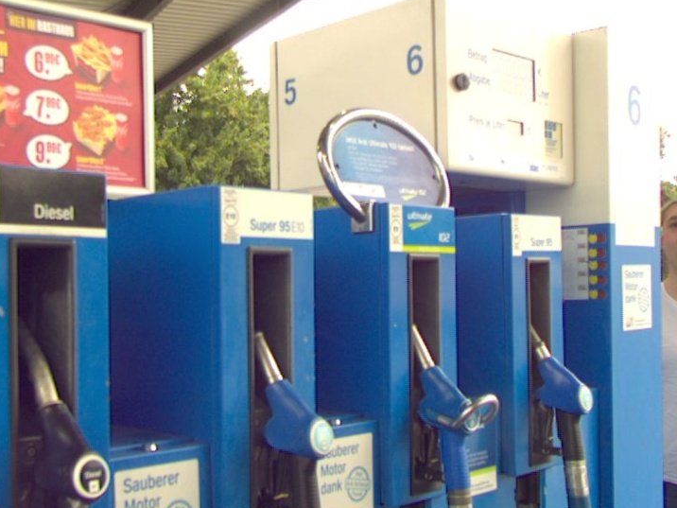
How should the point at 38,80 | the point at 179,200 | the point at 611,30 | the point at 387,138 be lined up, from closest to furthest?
1. the point at 38,80
2. the point at 179,200
3. the point at 387,138
4. the point at 611,30

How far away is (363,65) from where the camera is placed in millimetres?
2056

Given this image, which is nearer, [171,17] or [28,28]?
[28,28]

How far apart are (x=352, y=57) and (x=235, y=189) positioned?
22.3 inches

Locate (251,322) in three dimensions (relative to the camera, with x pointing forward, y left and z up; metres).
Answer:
(1.89, 0.18, -0.13)

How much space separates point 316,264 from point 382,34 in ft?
1.78

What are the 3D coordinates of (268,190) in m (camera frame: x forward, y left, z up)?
(1.70, 0.13, 0.11)

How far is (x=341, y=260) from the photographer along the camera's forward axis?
1720 mm

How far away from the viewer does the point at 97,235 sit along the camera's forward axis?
117 cm

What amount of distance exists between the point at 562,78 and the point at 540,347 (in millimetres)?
666

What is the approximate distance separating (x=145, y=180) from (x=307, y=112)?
2.16 feet

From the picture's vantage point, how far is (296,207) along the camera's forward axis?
154 centimetres

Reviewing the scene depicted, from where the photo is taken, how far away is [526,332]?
244 centimetres

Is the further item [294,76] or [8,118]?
[294,76]

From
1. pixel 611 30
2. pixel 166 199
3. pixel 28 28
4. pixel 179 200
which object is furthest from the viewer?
pixel 611 30

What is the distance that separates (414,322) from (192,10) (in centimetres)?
102

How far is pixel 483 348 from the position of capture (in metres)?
30.6

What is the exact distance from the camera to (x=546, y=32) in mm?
1979

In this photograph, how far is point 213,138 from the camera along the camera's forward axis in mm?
1631

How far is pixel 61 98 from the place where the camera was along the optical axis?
1597 millimetres

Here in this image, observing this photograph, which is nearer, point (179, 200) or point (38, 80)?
point (38, 80)

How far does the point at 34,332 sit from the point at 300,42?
3.13 ft

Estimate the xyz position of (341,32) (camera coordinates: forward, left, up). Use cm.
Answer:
(210, 0, 47)
